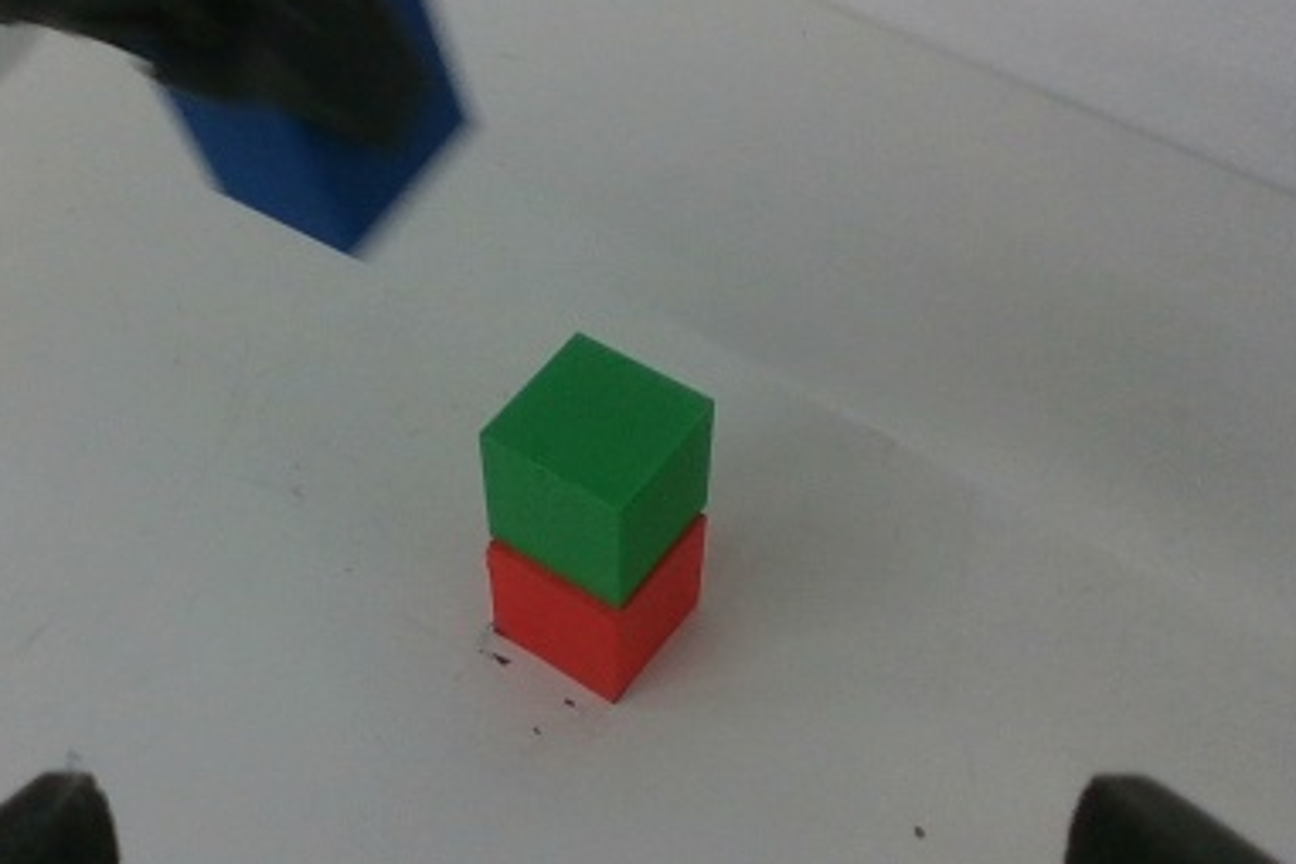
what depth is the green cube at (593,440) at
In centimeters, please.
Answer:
Depth: 42.9 centimeters.
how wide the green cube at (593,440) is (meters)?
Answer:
Best guess: 0.066 meters.
